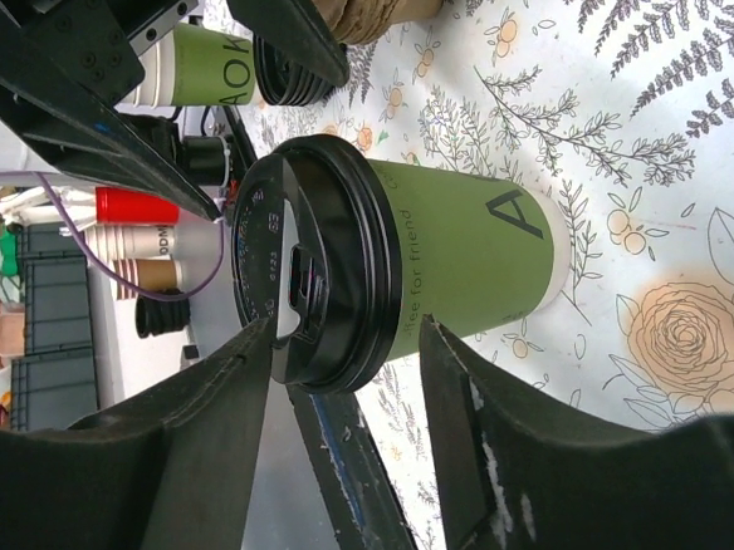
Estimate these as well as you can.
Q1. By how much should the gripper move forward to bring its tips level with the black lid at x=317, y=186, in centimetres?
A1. It's 3.3 cm.

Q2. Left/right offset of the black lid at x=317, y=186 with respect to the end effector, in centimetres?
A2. Best guess: 0.9 cm left.

